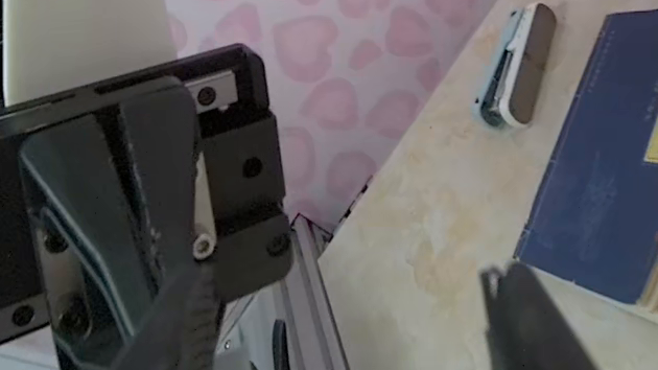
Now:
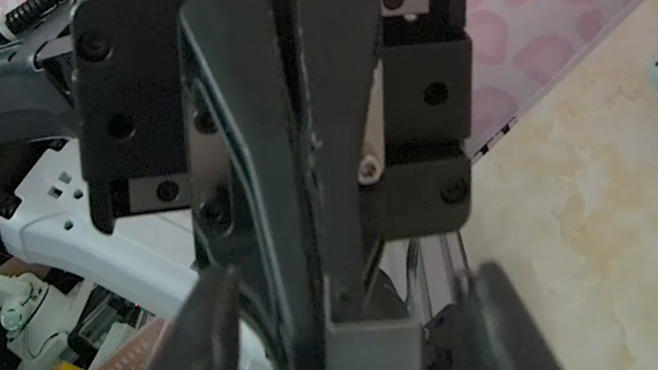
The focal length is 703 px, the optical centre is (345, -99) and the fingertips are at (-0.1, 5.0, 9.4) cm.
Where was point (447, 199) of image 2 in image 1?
[272, 252]
